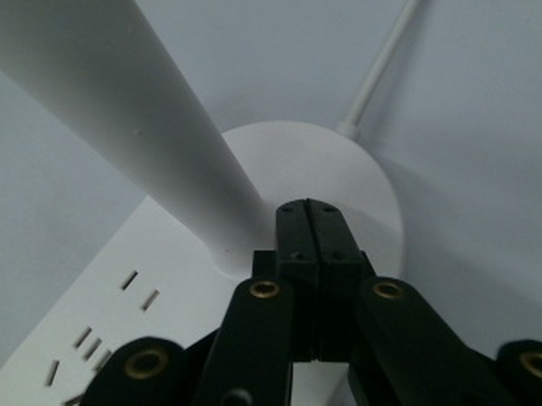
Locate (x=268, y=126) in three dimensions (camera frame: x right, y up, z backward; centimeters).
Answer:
(-0.1, 3.0, -14.6)

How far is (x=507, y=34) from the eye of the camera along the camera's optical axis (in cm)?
16.6

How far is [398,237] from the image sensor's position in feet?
0.368

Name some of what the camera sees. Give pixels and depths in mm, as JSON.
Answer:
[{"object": "lamp stem", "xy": [119, 109], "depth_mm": 59}]

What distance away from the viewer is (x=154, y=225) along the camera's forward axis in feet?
0.456

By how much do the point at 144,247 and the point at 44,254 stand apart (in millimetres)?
92

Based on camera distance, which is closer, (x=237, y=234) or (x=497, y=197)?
(x=237, y=234)

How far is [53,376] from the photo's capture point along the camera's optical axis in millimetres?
123

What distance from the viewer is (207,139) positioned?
76 mm

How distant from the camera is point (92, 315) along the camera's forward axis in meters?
0.129

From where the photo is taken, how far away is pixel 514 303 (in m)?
0.119

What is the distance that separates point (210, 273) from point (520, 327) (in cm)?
10.0

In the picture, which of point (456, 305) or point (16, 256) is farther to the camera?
point (16, 256)

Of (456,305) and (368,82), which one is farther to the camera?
(368,82)

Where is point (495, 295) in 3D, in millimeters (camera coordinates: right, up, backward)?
(74, -31, -122)

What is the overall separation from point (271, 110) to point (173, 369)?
0.154 meters

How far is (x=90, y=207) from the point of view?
0.197m

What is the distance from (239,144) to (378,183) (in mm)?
56
